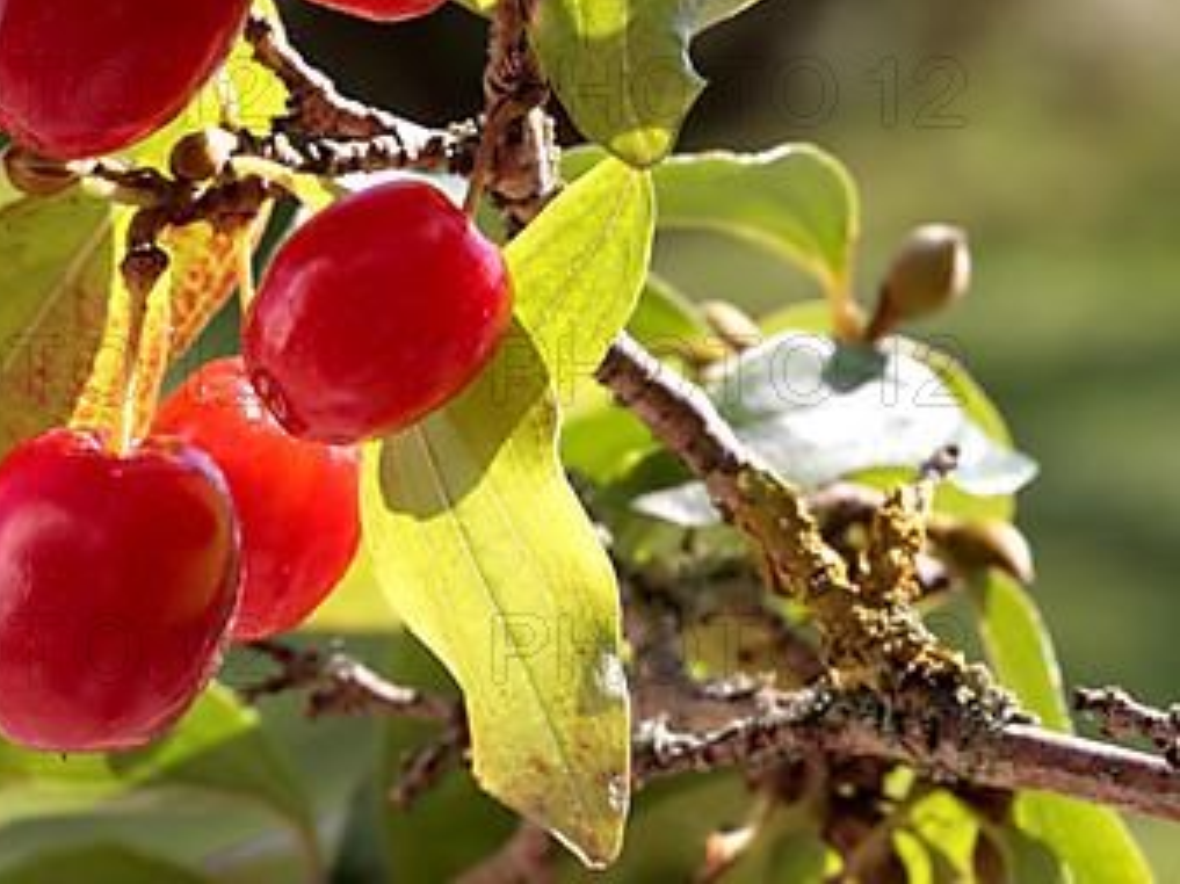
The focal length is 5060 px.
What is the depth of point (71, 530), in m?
0.27
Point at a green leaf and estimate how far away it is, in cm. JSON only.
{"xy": [523, 527], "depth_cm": 26.9}
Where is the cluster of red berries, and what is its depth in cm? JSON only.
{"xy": [120, 67], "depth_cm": 25.3}
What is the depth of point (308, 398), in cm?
26.1
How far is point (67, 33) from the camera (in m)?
0.25
